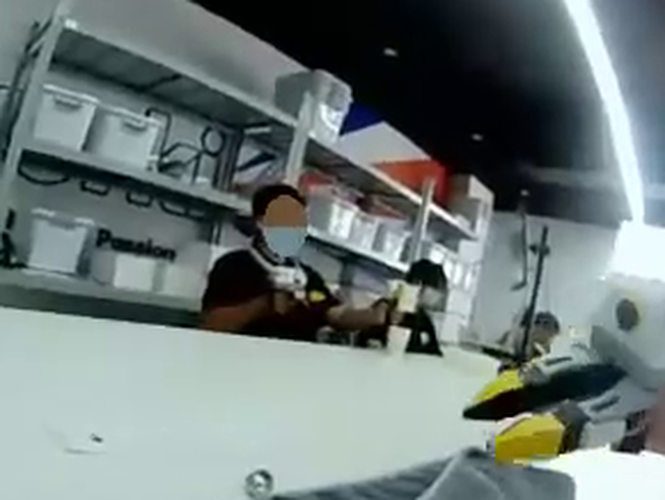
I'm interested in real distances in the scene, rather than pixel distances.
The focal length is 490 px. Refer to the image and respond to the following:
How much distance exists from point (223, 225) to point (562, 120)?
3.09 m

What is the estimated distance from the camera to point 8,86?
2.04 metres

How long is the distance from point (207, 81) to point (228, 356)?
188.6cm

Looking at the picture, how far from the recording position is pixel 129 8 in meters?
2.52

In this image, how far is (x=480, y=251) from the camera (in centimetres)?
547.4

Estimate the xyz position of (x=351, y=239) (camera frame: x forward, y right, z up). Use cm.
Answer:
(345.6, 13.9, 7.5)

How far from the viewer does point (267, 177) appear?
3.35 m

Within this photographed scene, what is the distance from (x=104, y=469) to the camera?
0.29 m

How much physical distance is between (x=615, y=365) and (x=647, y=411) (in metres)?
0.04

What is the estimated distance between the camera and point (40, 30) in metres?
1.99

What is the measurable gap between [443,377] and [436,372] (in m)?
0.10

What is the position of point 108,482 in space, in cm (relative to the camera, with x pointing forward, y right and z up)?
(27.8, -15.0, -15.8)

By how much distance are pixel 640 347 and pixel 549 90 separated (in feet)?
12.64

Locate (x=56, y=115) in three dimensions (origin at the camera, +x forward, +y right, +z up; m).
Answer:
(1.744, -1.114, 0.605)

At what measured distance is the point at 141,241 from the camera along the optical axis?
9.055 feet

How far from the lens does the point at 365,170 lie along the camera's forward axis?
3.47 m

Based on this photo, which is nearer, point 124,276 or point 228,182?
point 124,276

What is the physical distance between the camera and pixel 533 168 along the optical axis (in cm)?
527.1

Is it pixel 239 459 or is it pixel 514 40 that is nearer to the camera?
pixel 239 459

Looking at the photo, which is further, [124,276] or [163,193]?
[163,193]

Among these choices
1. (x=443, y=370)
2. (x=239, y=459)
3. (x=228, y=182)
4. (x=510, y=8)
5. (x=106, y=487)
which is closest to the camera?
(x=106, y=487)

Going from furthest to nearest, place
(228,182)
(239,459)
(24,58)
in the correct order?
(228,182) → (24,58) → (239,459)

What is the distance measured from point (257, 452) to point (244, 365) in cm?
40.4
